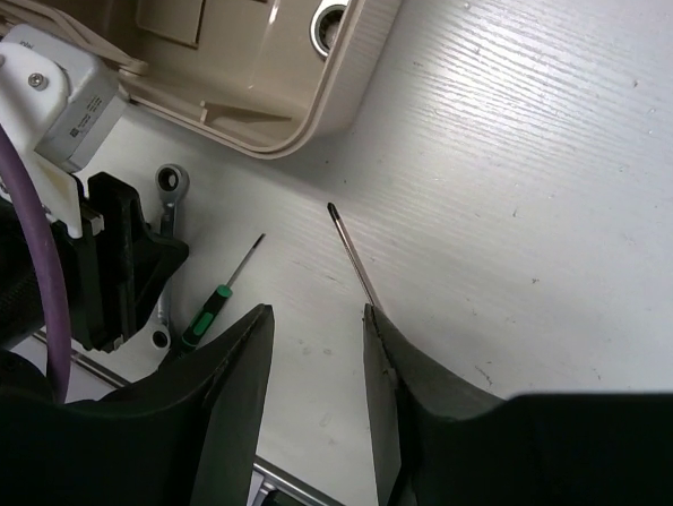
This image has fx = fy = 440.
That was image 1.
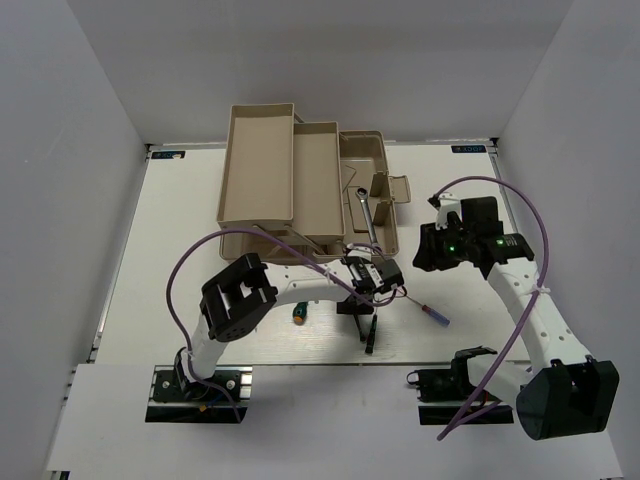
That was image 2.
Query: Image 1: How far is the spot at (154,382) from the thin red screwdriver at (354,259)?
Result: 20.8 cm.
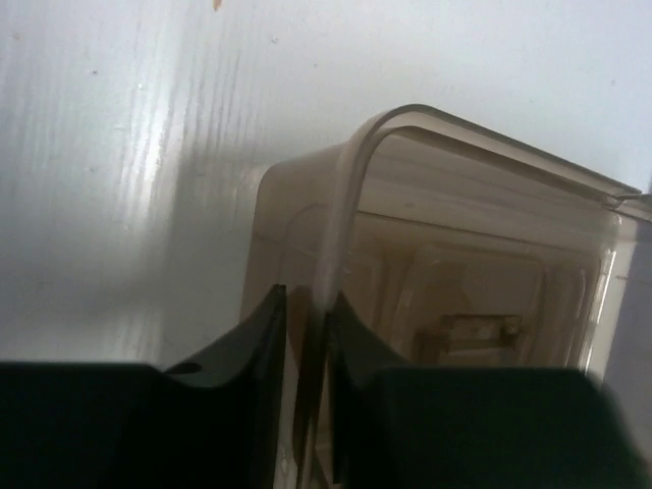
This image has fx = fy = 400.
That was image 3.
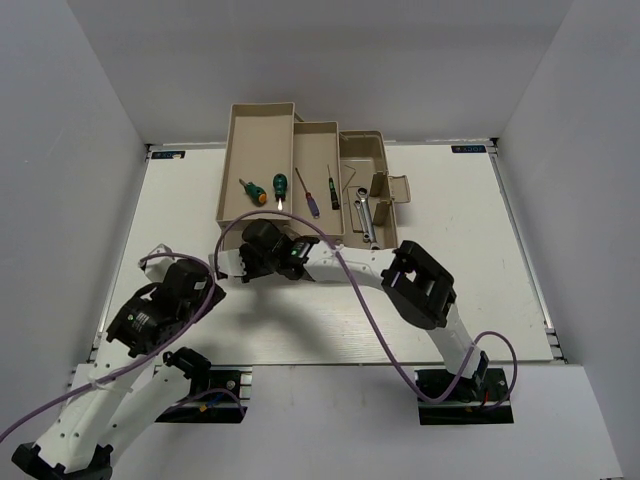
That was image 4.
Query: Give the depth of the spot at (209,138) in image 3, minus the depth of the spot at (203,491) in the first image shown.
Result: 11.0 cm.
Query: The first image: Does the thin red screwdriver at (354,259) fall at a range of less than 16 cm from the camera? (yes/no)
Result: No.
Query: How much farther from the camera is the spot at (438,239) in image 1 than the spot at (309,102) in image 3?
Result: 6.2 cm.
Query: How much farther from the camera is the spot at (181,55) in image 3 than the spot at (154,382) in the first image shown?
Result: 9.0 cm.
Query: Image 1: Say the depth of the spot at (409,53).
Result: 25.6 cm.
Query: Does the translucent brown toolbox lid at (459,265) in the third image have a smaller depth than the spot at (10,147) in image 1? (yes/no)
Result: No.
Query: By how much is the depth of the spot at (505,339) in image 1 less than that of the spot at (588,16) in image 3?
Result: 5.8 cm.
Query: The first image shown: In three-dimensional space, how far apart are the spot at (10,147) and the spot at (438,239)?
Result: 21.2 cm.
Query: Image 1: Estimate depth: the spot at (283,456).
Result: 32.9 cm.
